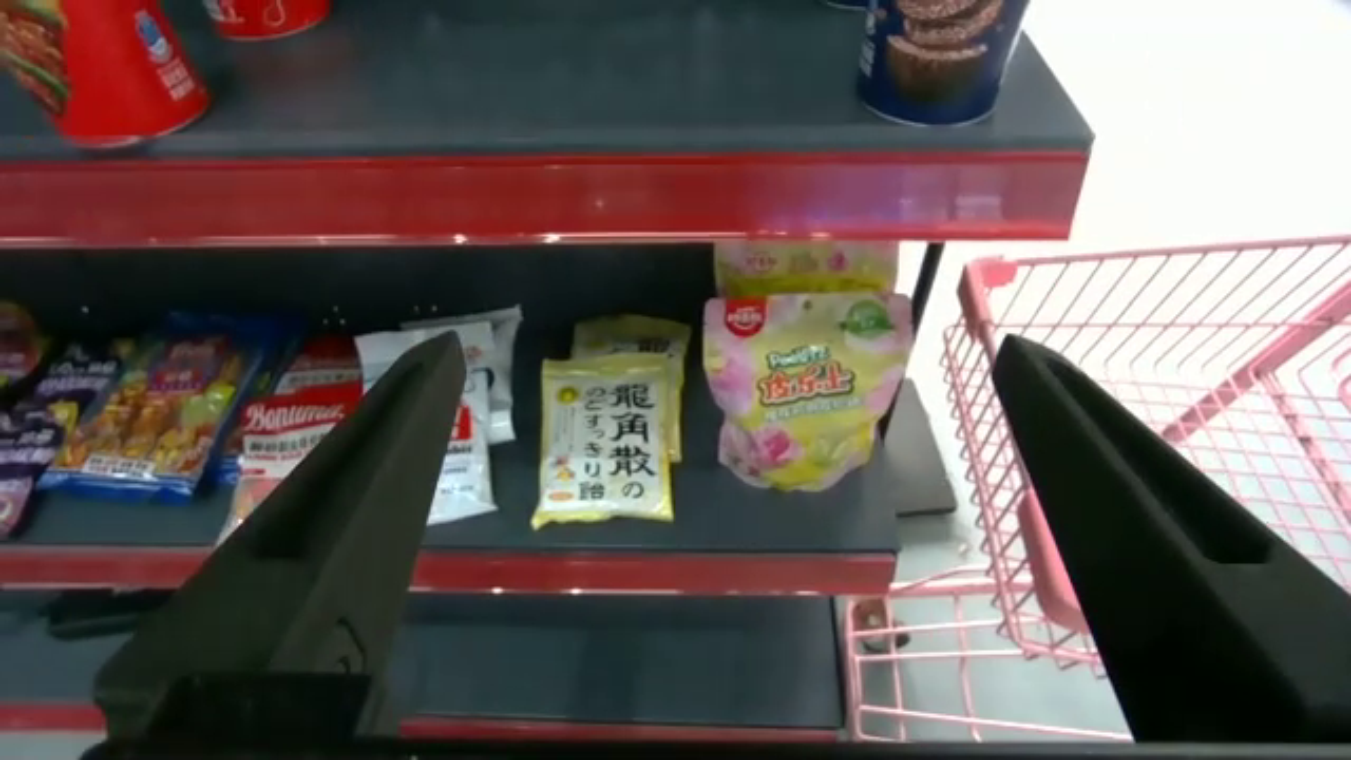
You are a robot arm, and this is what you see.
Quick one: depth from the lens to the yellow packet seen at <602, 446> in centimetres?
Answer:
69.3
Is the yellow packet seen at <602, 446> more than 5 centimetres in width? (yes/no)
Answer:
Yes
